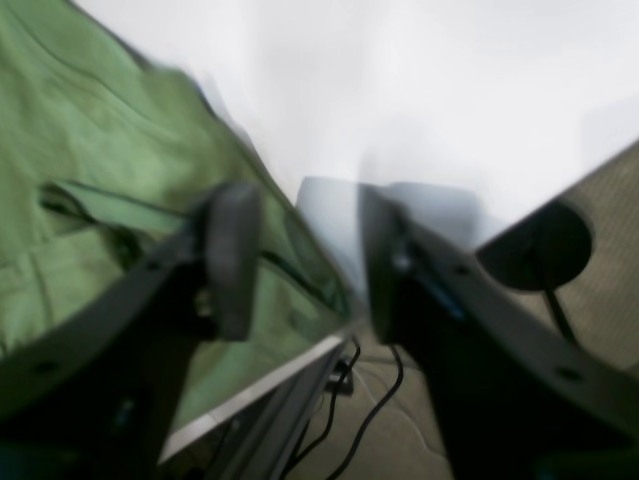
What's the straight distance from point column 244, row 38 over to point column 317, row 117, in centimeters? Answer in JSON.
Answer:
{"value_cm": 3.8}
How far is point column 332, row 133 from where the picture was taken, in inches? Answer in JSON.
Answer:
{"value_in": 5.0}
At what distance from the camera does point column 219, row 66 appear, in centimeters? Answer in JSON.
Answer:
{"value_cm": 13.2}
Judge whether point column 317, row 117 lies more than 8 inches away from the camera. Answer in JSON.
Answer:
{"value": false}
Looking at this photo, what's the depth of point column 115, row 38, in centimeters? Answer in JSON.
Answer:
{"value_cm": 13.4}
